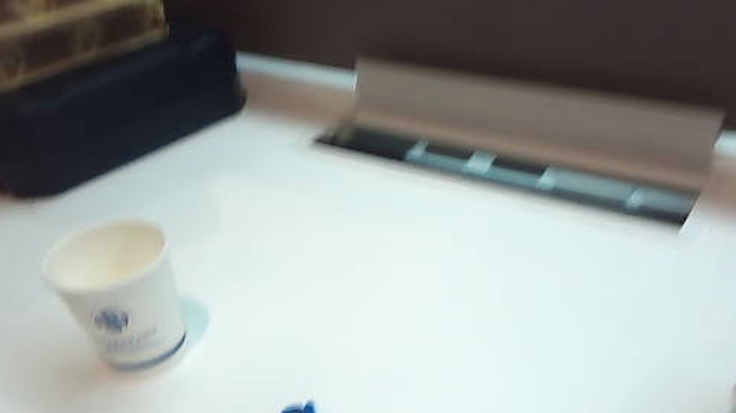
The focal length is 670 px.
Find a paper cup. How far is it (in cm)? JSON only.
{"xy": [128, 252], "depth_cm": 44.0}
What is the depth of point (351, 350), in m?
0.44
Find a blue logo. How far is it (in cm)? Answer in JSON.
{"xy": [114, 321], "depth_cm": 39.9}
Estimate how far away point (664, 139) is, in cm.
57.8
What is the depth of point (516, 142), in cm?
65.3
